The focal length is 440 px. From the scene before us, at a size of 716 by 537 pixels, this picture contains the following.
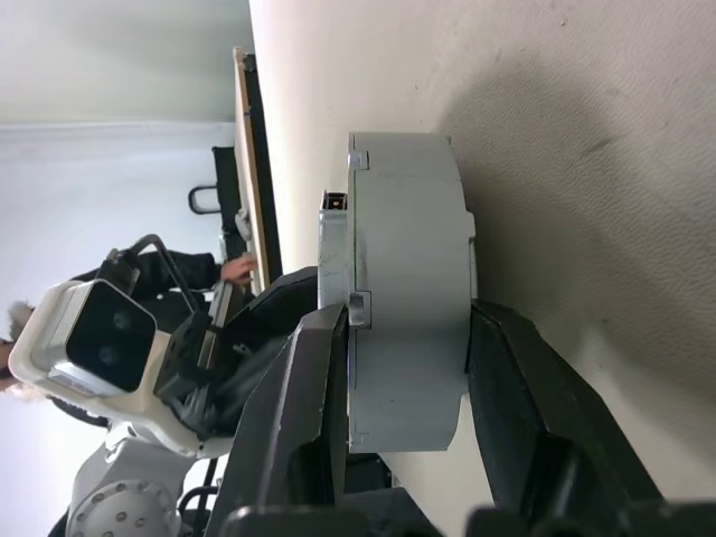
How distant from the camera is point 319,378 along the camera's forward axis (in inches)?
2.73

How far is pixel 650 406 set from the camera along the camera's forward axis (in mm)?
84

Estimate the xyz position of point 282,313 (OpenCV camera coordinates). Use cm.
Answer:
(-3.2, 2.1, 20.5)

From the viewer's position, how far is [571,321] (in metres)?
0.101

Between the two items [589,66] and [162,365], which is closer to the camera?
[589,66]

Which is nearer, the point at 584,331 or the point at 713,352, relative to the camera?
the point at 713,352

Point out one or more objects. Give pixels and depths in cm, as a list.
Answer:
- housing [407,280]: 8.8 cm

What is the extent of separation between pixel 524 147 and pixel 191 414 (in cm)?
18.1

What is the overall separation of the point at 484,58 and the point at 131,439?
276 mm

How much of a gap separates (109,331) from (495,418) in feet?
0.547

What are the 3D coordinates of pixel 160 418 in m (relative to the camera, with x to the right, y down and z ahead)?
(-0.091, 0.071, 0.207)

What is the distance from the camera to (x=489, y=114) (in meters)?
0.118

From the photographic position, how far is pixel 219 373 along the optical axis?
0.201 metres

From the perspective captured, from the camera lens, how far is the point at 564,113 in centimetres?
9.3

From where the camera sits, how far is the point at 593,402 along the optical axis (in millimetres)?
66

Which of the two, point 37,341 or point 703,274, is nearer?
point 703,274

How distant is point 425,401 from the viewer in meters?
0.098

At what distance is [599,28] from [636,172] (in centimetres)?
2.8
